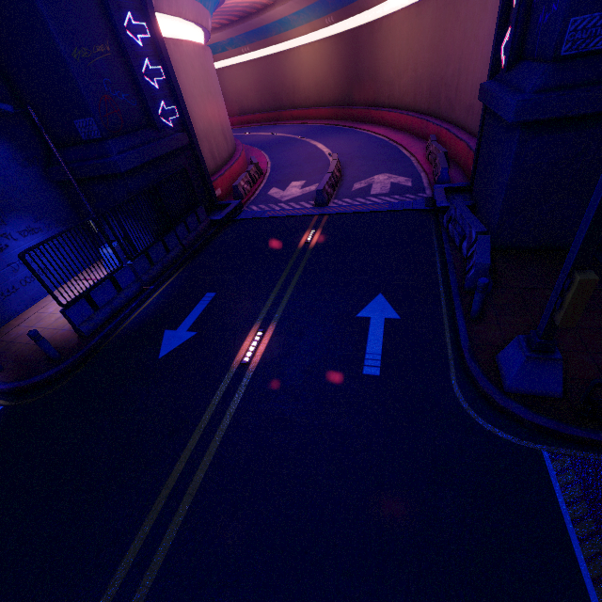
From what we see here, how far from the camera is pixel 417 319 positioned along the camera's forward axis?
767 centimetres

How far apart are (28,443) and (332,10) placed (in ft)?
129

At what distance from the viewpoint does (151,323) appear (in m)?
9.50

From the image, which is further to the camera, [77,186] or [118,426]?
[77,186]

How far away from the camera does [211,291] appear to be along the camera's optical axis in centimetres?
1041

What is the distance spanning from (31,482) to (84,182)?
10.5 m

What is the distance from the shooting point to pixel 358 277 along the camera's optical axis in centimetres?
954

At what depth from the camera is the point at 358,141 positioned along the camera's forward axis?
987 inches

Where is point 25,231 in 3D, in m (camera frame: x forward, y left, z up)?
(11.07, 10.12, 2.54)

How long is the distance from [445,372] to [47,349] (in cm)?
1013

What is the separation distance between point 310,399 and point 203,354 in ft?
10.8

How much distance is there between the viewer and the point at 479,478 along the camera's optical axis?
15.4ft

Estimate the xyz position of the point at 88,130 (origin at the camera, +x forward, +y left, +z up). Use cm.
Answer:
(1073, 756, 609)

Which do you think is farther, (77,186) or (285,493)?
(77,186)

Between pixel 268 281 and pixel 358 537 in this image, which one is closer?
pixel 358 537

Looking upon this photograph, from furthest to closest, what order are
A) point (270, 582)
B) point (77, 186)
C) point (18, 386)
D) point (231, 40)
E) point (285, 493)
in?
point (231, 40)
point (77, 186)
point (18, 386)
point (285, 493)
point (270, 582)

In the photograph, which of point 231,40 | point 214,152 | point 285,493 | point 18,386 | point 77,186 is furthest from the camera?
point 231,40

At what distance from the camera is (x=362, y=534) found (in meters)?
4.40

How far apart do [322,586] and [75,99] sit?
1457 centimetres

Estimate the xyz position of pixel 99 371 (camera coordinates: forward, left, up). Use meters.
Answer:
(8.15, 5.46, -1.90)

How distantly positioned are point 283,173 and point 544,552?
70.6ft

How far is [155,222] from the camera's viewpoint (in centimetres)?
1152

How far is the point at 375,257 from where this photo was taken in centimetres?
1034
